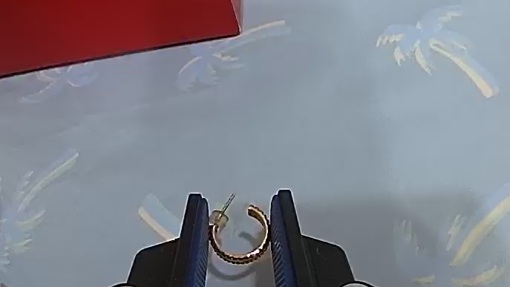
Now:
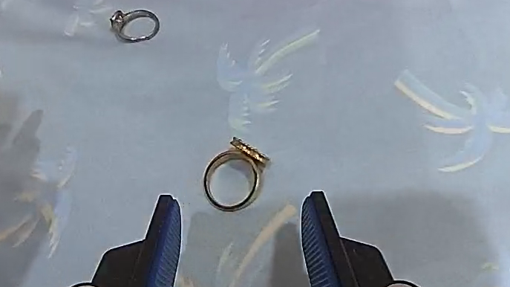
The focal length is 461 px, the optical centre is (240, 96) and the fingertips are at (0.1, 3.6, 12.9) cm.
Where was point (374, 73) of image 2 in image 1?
[119, 202]
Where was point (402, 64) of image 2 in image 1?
[148, 187]
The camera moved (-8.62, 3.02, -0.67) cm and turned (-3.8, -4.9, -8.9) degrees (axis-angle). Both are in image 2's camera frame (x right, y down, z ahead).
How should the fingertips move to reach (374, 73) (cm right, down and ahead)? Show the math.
In image 1: (119, 202)
Lens distortion: small
With the camera's turn undone = (119, 202) rotated by (3.8, 4.9, 8.9) degrees = (149, 152)
Disparity in x = 149 − 374 = -225 px
Pixels from centre = 149 − 240 = -91 px
Depth = (focal length × move right − pixels from centre × move ahead) / disparity = (461 × (-8.62) − (-91) × (-0.67)) / (-225) = (-3973.82 − 60.97) / (-225) = -4034.79 / (-225) = 17.9 cm
Right of the camera ≈ 5.4 cm
Down from the camera ≈ -0.9 cm
Offset = (right, down, depth) − fingertips = (5.4, -0.9, 17.9) − (0.1, 3.6, 12.9) = (5.3, -4.5, 5.0) cm
Between the fingers? no
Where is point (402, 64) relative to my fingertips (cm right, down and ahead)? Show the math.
In image 1: (148, 187)
Lens distortion: small
With the camera's turn undone = (148, 187) rotated by (3.8, 4.9, 8.9) degrees = (179, 143)
Disparity in x = 179 − 402 = -223 px
Pixels from centre = 179 − 240 = -61 px
Depth = (focal length × move right − pixels from centre × move ahead) / disparity = (461 × (-8.62) − (-61) × (-0.67)) / (-223) = (-3973.82 − 40.87) / (-223) = -4014.69 / (-223) = 18.0 cm
Right of the camera ≈ 6.6 cm
Down from the camera ≈ -1.3 cm
Offset = (right, down, depth) − fingertips = (6.6, -1.3, 18.0) − (0.1, 3.6, 12.9) = (6.5, -4.9, 5.1) cm
Between the fingers? no
